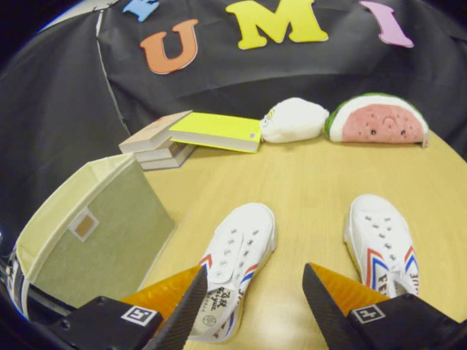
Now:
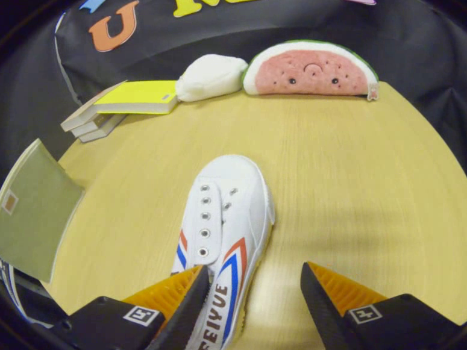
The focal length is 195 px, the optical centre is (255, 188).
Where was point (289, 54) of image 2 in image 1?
[371, 108]
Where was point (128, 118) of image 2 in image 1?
[199, 151]
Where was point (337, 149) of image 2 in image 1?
[419, 190]
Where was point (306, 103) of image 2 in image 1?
[382, 152]
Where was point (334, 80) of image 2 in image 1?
[403, 131]
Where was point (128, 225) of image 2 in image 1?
[266, 262]
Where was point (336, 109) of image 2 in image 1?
[405, 157]
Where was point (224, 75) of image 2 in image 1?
[314, 122]
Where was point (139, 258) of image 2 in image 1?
[293, 293]
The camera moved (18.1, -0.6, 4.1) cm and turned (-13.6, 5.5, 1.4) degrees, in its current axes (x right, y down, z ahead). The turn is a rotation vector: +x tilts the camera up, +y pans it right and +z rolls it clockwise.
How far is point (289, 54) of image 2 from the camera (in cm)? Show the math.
In image 1: (371, 108)
Lens distortion: too large to triangulate
Estimated depth: about 31.0 cm
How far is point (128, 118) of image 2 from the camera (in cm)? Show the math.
In image 1: (199, 151)
Lens distortion: too large to triangulate
Estimated depth: about 50.0 cm
